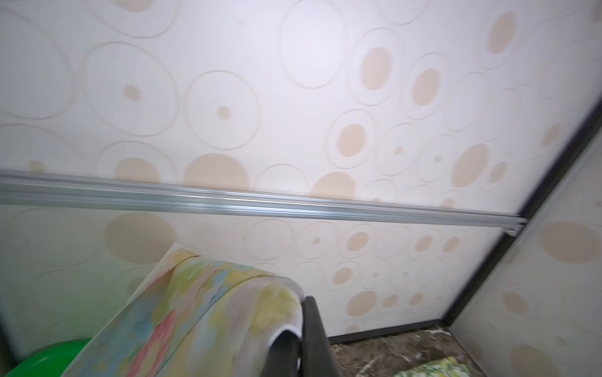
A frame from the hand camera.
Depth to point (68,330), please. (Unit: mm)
392 mm.
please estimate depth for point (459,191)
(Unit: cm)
53.3 cm.
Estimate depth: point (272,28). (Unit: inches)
11.1 in.
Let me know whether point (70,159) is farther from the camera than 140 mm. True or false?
True.
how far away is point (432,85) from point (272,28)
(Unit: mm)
295 mm.
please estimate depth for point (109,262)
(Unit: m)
0.363 m.
